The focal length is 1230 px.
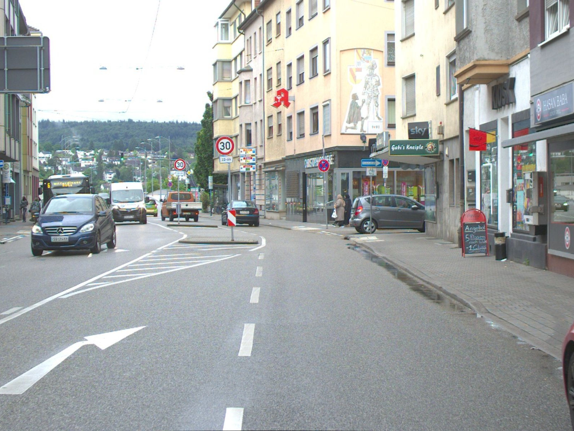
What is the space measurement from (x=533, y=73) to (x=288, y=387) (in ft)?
56.6

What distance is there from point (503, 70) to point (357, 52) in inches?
1308

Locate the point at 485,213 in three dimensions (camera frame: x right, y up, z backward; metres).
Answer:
(4.62, 0.05, -28.79)

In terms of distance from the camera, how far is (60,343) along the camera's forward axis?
41.4 feet

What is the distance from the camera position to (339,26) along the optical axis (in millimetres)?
61647

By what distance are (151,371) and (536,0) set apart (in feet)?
57.5

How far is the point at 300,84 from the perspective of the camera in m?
74.8

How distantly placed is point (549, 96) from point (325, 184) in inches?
1710

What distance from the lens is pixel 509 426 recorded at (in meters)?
8.39

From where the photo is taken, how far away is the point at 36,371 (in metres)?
10.5

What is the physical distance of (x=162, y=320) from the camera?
15.1 meters

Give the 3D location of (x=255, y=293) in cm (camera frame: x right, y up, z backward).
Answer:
(-50, -122, -1939)

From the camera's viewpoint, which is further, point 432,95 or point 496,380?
point 432,95

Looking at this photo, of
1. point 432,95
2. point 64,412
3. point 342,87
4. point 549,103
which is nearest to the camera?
point 64,412

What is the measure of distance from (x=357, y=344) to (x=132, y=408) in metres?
4.46

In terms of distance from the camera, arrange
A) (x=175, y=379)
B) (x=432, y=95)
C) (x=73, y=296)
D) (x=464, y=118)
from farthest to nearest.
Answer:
(x=432, y=95), (x=464, y=118), (x=73, y=296), (x=175, y=379)

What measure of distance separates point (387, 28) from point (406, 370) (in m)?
50.3

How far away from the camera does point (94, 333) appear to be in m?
13.5

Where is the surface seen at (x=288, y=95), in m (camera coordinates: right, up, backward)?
(0.09, 6.95, -71.79)

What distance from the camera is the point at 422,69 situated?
141ft

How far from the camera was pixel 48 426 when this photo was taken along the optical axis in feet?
26.9

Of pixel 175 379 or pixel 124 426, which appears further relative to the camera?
pixel 175 379

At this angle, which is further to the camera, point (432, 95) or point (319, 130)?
point (319, 130)
